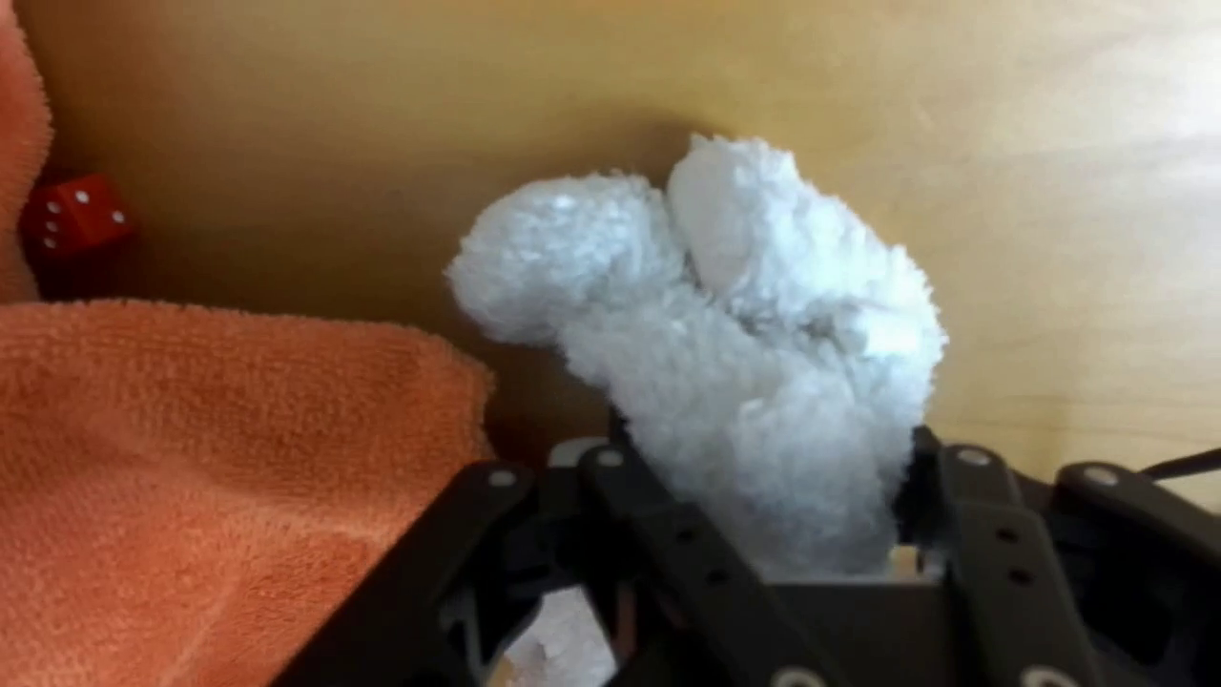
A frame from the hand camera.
the white fluffy toy major axis length (millimetres): 89
width (the white fluffy toy) (millimetres): 63
depth order the red die vs the white fluffy toy - farther: red die
